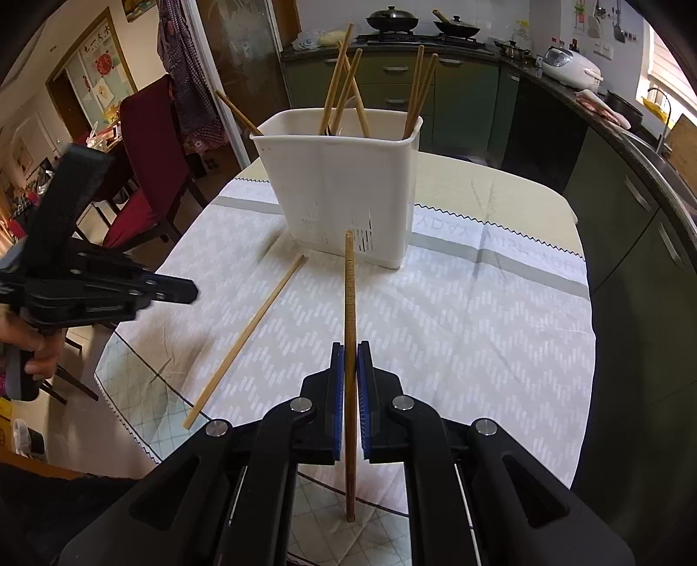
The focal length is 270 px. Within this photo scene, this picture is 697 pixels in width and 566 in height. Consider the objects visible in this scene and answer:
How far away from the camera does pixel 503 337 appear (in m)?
0.24

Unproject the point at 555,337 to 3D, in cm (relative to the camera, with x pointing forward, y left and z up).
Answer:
(22.4, -22.7, -5.9)

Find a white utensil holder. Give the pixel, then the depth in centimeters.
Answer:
(348, 183), 20.7 centimeters

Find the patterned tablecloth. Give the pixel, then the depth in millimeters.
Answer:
[479, 327], 246 millimeters

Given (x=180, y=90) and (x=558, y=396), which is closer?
(x=558, y=396)

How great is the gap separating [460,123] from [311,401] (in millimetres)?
1864

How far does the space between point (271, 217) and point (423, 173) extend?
246mm

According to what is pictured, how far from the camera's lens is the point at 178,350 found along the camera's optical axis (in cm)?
26.9

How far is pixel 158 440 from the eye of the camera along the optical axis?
0.678ft

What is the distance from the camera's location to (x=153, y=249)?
1497 millimetres

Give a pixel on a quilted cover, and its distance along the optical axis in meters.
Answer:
(144, 392), 0.240 meters

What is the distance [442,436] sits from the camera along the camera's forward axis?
6.3cm

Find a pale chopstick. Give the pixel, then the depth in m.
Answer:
(246,334), 0.273 m

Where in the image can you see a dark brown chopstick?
(349,283)

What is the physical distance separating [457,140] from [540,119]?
795 millimetres

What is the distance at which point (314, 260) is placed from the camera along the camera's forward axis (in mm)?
317

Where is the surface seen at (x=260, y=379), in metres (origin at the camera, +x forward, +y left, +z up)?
(0.243, 0.087, -0.096)

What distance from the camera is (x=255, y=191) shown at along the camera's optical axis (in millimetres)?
418

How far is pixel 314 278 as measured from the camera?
30.3 centimetres

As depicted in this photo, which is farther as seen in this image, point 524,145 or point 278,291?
point 524,145

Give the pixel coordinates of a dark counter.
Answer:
(566,89)

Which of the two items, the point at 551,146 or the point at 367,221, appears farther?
the point at 551,146

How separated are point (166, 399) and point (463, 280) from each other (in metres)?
0.37
